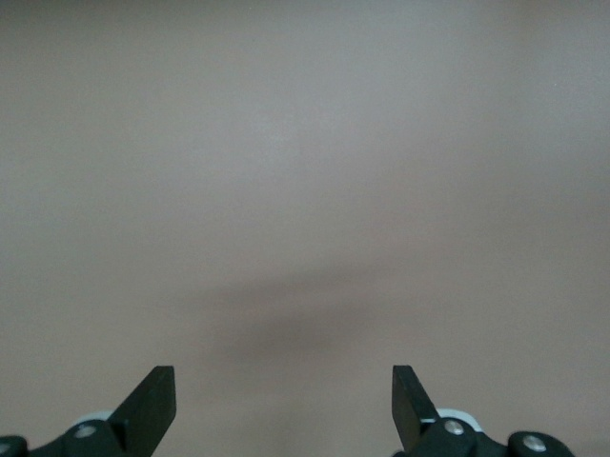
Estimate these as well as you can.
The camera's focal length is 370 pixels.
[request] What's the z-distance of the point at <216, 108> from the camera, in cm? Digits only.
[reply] 55.2
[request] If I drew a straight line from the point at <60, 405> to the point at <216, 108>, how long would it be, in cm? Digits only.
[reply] 53.4
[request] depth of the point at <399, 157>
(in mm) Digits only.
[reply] 573
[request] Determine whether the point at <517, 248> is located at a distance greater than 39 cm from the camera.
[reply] yes
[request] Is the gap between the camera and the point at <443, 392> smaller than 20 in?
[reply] no
